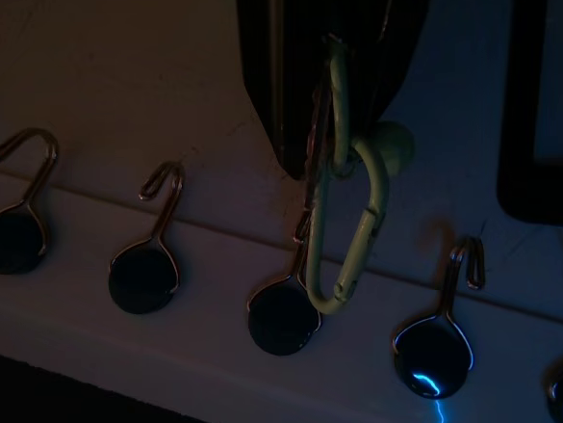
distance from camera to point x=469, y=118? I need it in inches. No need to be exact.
5in

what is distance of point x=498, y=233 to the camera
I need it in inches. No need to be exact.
4in

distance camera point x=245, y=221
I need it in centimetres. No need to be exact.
12cm

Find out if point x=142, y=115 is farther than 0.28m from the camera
nope

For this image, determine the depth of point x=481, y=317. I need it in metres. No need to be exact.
0.11m

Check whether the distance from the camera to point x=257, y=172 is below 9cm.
nope

